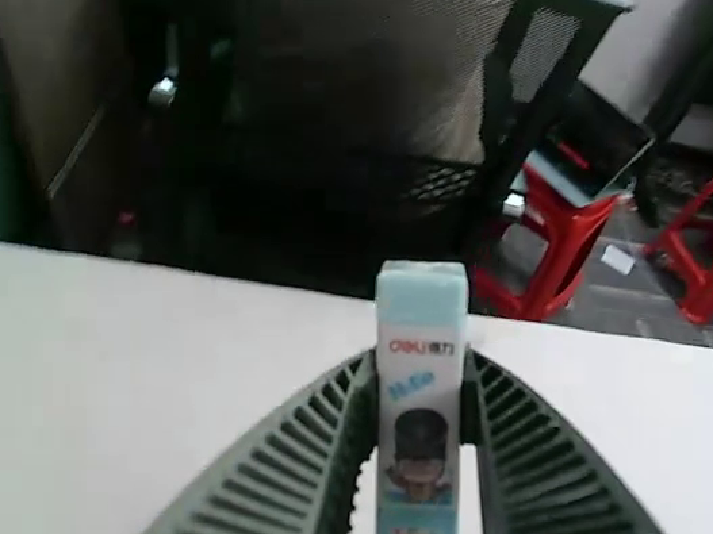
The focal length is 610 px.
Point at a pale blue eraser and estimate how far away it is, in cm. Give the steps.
Position in the image: (421, 322)
Endpoints: (378, 419), (459, 419)
Size in pixels = 459 − 378 = 81 px
True size ≈ 1.6 cm
Depth = focal length × true size / size in pixels = 610 × 1.6 / 81 = 12.0 cm
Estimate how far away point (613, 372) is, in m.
0.561
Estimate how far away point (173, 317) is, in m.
0.455
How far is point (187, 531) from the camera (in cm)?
8.1
